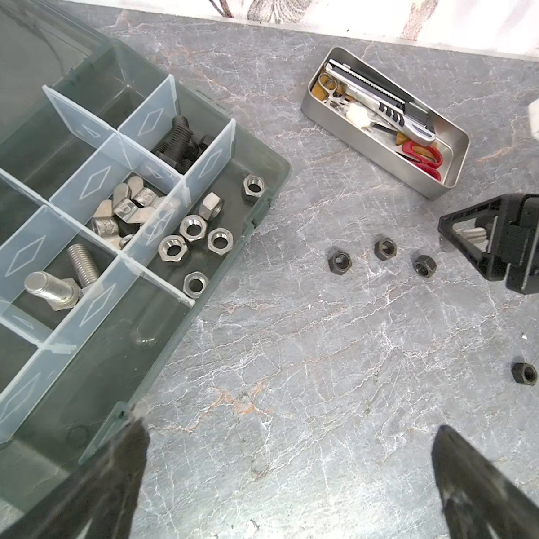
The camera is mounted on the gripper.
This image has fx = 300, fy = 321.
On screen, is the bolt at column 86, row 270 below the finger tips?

no

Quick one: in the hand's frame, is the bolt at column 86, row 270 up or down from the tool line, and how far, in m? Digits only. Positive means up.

-0.026

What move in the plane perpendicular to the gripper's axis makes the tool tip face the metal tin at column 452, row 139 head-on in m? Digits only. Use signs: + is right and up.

(0.212, 0.050)

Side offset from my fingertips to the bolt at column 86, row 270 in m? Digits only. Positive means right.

-0.163

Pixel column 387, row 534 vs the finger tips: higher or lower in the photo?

lower

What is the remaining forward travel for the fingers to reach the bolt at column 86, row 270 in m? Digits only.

0.159

